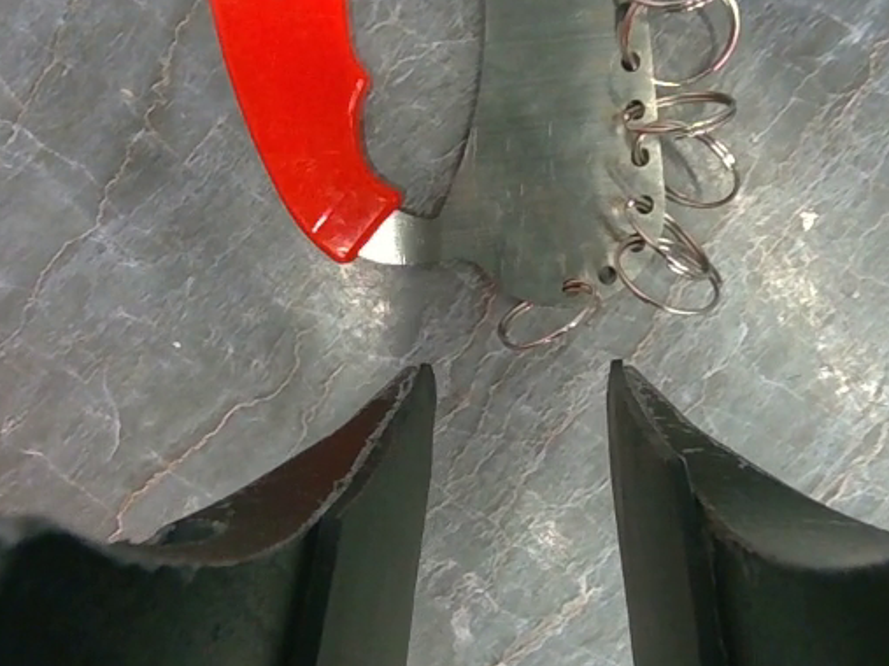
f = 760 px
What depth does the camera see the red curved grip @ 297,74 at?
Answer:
156 millimetres
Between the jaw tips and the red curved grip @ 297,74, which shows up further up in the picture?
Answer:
the red curved grip @ 297,74
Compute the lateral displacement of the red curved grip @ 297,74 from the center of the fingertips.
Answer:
46 millimetres to the left
